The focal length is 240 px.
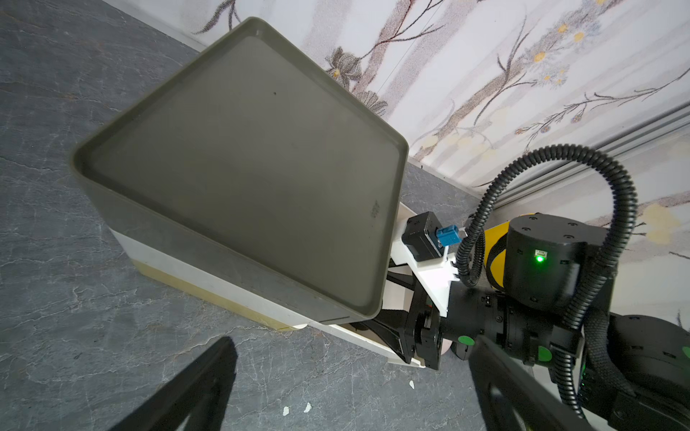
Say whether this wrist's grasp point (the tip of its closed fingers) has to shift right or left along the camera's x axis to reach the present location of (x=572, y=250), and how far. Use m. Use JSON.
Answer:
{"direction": "right", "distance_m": 0.158}

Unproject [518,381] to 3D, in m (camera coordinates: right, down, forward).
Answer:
(0.048, 0.045, 0.069)

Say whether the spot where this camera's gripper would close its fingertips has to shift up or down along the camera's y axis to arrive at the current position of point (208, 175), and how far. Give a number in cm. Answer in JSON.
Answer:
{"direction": "up", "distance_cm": 7.4}

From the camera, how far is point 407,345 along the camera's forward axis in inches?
9.22

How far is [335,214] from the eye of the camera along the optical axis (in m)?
0.199

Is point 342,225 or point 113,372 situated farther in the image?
point 113,372

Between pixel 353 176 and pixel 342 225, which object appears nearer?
pixel 342 225

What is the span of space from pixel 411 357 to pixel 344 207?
15.9cm

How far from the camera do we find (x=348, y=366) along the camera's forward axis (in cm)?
36.7

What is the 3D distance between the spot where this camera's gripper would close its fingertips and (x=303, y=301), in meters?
0.090

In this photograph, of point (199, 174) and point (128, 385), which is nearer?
point (199, 174)

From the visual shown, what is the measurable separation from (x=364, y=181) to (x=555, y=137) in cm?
71.3

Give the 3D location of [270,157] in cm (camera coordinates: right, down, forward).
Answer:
(-6.2, -4.0, 18.7)

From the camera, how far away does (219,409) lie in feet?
0.277

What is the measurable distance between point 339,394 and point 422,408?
166mm

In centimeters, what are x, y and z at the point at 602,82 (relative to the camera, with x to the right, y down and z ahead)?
(55.7, -27.0, 52.9)

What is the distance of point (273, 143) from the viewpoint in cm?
19.4

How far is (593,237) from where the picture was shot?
0.174m

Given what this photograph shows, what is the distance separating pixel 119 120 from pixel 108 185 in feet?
0.120

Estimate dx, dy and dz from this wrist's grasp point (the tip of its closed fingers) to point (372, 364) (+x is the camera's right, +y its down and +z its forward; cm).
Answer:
(3.7, 18.0, 29.4)

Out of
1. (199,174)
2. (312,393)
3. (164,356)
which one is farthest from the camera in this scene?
(312,393)

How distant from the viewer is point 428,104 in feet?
1.896

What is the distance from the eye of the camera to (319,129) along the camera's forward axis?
22.6 cm

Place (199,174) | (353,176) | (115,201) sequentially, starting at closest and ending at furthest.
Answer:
1. (115,201)
2. (199,174)
3. (353,176)

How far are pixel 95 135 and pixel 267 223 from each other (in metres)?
0.099

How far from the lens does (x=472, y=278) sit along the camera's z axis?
21.9 centimetres

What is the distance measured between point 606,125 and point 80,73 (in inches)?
41.99
